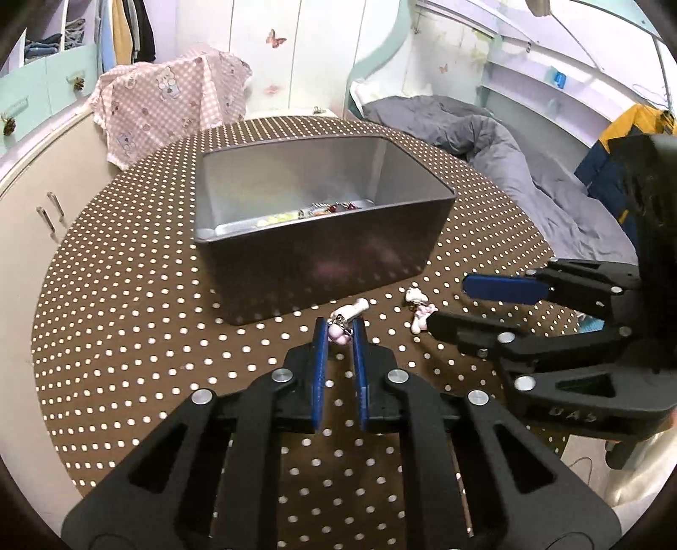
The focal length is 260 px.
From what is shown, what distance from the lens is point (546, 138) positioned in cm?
114.9

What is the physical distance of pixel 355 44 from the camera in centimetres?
120.7

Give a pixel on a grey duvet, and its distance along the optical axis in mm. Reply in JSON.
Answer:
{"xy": [507, 156], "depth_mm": 732}

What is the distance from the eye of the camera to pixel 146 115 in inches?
25.18

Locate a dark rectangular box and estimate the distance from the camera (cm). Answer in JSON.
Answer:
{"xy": [321, 270], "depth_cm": 13.3}

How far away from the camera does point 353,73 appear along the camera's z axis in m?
1.344

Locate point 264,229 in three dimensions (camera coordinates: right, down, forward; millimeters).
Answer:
(-30, -13, 99)

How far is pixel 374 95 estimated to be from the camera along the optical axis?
136.9 cm

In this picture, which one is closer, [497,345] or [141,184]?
[497,345]

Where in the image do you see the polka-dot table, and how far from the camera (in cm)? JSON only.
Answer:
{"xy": [126, 296], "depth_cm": 13.7}

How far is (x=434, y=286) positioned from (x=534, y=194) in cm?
81.2

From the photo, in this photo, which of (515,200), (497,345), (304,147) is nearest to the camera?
(497,345)

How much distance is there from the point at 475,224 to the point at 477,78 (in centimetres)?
212.4

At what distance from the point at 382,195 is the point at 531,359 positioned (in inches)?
6.82

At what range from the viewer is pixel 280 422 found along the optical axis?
63mm

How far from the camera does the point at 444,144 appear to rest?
1067 mm

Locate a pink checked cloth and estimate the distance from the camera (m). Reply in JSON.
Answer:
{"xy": [169, 101], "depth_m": 0.641}

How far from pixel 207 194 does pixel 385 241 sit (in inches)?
4.63

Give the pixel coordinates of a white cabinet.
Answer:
(38,203)

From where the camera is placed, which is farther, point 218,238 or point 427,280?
point 427,280

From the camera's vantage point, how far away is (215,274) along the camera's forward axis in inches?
4.17

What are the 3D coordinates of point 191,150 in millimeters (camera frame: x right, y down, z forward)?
(-199, -150, 287)
